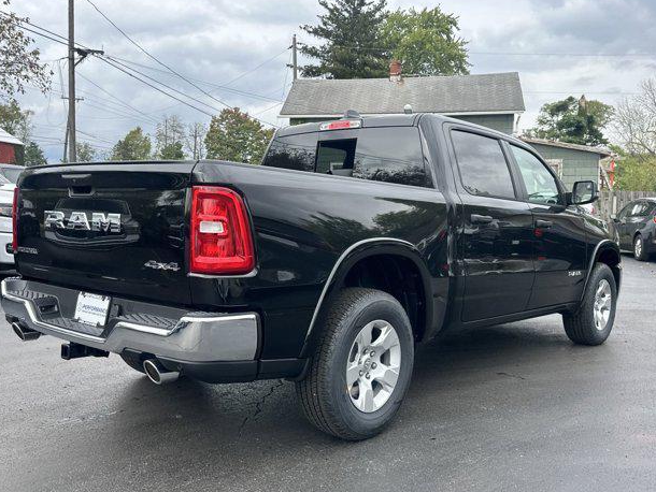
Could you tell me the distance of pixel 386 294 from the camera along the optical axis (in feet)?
11.3

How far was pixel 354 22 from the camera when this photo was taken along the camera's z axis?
48.1 meters

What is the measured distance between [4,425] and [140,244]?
1.64 metres

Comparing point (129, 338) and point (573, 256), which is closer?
point (129, 338)

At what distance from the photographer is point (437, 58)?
5042 centimetres

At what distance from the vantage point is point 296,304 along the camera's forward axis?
9.48 feet

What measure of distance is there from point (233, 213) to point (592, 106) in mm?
62133

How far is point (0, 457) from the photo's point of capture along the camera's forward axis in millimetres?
3156

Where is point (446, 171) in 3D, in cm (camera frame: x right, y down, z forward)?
(77, -49, 396)

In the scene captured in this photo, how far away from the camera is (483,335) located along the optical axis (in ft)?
19.8

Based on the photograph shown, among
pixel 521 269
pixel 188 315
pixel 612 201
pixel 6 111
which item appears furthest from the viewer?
pixel 6 111

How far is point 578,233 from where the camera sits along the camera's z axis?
5.10 metres

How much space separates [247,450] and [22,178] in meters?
2.09

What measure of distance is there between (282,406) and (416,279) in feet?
3.91

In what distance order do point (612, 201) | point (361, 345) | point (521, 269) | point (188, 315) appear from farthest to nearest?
point (612, 201), point (521, 269), point (361, 345), point (188, 315)

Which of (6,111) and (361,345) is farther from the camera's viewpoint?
(6,111)

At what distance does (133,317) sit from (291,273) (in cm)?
77

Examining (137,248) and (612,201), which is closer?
(137,248)

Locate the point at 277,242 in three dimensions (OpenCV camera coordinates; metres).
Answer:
(-0.23, -0.02, 2.80)

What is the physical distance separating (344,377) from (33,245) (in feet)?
6.30

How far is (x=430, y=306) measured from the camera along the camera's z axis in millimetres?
3687

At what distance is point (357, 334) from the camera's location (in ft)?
10.5

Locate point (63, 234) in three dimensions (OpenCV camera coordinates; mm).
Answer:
(-1404, -60, 3254)
